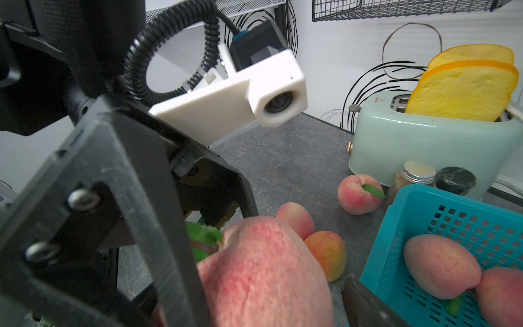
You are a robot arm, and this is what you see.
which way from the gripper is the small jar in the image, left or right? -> Right
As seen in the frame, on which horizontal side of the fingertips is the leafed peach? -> Right
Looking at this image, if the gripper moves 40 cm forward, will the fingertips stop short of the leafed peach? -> No
